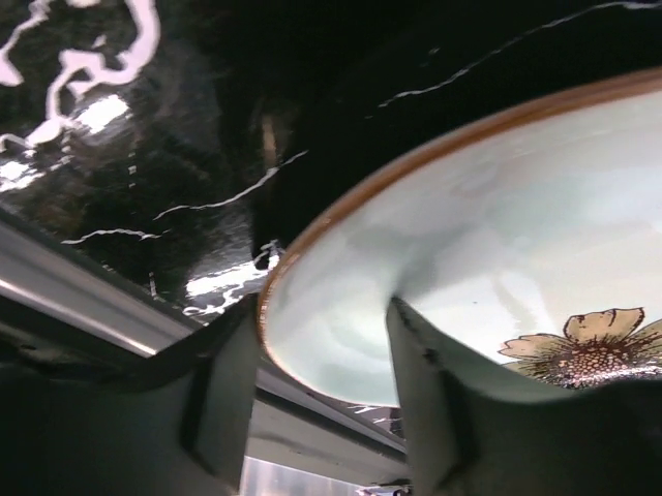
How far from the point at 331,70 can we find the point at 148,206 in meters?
0.069

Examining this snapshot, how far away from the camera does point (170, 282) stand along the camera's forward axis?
0.154 m

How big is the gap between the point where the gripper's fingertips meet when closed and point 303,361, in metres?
0.029

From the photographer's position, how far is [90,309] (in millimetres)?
178

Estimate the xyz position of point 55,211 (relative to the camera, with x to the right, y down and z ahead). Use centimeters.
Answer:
(-8.4, -1.2, 12.1)

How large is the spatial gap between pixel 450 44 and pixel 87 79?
78 mm

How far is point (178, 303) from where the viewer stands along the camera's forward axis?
0.168 metres

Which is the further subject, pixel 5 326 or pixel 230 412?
pixel 5 326

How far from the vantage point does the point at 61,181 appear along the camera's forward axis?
0.111 m

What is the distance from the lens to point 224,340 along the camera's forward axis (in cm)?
9.7

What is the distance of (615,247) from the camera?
0.122m

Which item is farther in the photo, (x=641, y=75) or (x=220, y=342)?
(x=220, y=342)

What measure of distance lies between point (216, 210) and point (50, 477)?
9.0 centimetres

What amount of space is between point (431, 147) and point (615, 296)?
4.20 inches

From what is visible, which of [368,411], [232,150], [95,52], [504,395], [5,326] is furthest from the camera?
[368,411]

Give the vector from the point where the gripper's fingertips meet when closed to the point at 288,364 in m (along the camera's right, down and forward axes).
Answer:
(-0.016, 0.025, 0.010)

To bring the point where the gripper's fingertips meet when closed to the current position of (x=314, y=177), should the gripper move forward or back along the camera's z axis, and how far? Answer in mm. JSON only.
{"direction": "back", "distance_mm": 38}

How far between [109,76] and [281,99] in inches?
1.48

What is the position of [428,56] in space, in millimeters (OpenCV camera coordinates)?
(20, -41, 84)

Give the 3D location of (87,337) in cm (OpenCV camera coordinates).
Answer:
(-11.7, 4.1, 19.1)

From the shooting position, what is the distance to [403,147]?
103 mm

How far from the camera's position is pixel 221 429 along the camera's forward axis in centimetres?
8.4

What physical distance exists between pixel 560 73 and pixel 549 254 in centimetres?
5.9

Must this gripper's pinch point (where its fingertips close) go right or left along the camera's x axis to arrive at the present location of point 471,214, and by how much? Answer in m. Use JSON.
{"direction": "right", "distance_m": 0.039}

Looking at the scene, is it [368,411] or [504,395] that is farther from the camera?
[368,411]

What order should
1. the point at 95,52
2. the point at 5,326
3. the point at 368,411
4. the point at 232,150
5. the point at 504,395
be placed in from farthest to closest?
the point at 368,411 > the point at 5,326 > the point at 232,150 > the point at 95,52 > the point at 504,395

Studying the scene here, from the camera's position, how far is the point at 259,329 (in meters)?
0.121
